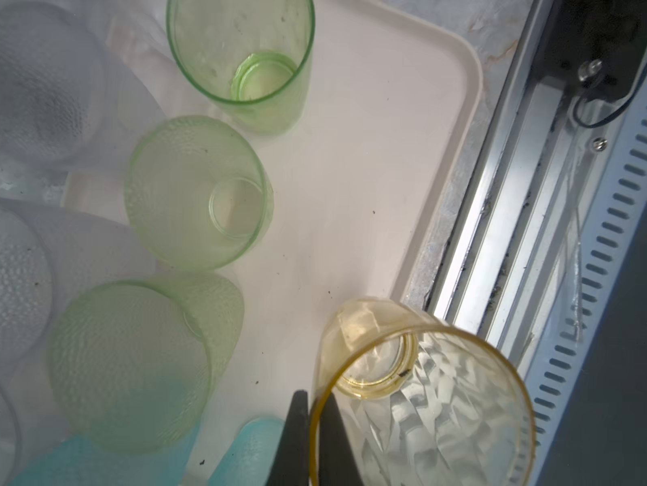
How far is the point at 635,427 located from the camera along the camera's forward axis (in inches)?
8.97

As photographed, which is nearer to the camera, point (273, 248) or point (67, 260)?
point (67, 260)

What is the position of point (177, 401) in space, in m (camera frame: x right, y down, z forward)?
(-0.067, 0.069, 0.123)

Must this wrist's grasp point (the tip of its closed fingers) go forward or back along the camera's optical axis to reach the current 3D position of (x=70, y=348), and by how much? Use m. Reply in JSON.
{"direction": "forward", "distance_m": 0.029}

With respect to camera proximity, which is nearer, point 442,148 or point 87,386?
point 87,386

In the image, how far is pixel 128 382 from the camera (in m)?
0.123

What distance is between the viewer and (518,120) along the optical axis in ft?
0.718

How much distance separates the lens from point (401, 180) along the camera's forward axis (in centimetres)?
21.7

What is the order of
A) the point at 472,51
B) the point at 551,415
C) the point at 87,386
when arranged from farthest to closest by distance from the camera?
the point at 551,415 → the point at 472,51 → the point at 87,386

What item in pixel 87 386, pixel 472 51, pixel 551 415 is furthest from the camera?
pixel 551 415

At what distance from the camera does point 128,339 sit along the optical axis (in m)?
0.122

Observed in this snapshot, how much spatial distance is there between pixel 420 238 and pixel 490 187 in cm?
7.0

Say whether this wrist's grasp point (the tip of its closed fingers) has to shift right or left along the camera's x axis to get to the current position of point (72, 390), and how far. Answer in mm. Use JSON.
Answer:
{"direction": "left", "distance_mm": 115}

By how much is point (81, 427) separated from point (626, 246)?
377 millimetres

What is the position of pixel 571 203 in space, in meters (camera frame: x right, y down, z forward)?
(0.196, -0.029, 0.220)

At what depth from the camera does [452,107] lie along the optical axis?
214 mm

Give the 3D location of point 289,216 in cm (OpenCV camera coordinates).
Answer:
(-2.8, -1.9, 21.8)

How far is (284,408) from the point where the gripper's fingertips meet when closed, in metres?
0.156

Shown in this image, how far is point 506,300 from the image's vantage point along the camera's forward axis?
0.225 m

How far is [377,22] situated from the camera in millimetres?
210

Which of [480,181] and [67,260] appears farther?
[480,181]

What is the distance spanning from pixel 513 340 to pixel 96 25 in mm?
408

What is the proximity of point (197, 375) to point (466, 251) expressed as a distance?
0.207m

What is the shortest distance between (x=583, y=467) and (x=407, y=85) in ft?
1.076

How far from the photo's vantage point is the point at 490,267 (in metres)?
0.224

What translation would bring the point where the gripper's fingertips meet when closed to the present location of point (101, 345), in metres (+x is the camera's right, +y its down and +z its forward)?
(-0.099, -0.009, 0.029)

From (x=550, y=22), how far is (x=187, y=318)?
308 mm
